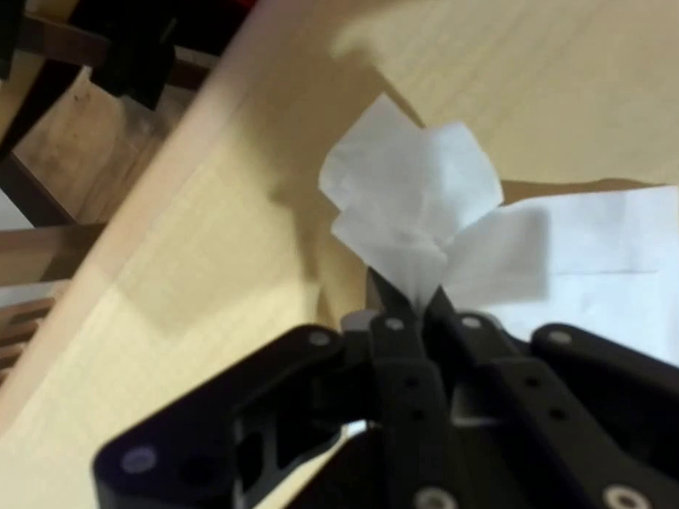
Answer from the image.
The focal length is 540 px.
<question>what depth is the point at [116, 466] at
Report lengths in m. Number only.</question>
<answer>0.082</answer>
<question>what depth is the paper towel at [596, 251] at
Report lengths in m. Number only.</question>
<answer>0.183</answer>
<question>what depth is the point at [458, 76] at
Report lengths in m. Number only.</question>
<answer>0.191</answer>
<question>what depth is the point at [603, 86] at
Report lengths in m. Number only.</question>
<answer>0.177</answer>
